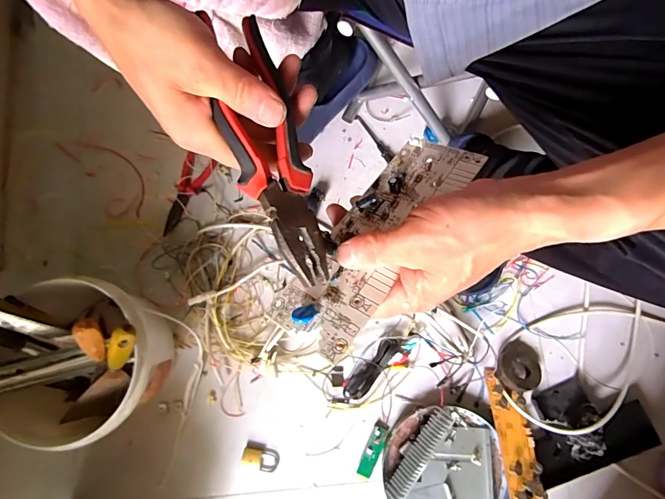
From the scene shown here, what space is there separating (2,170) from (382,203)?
30.82 inches

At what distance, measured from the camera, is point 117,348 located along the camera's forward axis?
1.733ft

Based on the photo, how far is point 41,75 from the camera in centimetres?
80.4

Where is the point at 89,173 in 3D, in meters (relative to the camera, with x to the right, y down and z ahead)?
(-0.461, -0.144, 0.765)

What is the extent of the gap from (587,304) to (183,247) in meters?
0.707

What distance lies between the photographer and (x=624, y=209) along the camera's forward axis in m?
0.230

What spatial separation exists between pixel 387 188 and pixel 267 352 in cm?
42.1

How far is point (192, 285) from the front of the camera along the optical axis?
68.2 centimetres

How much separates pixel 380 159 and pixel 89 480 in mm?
739

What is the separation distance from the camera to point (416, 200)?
11.92 inches

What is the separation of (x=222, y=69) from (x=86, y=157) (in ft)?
2.228

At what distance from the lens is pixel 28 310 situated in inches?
22.49

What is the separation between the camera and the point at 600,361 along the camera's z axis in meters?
0.674

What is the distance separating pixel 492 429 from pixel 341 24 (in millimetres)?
637

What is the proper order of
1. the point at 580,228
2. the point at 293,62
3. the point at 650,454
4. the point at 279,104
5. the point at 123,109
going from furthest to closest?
1. the point at 123,109
2. the point at 650,454
3. the point at 293,62
4. the point at 279,104
5. the point at 580,228

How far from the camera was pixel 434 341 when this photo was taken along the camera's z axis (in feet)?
2.214

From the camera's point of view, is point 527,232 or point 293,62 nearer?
point 527,232

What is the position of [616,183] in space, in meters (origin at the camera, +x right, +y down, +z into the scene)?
(0.166, -0.039, 0.235)

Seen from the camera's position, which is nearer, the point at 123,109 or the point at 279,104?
the point at 279,104

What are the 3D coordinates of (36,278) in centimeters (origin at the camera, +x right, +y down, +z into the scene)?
(-52.7, 5.2, 71.6)

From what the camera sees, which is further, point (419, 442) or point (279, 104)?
point (419, 442)

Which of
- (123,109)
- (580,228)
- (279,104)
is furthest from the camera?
(123,109)

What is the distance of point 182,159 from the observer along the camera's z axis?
0.749m
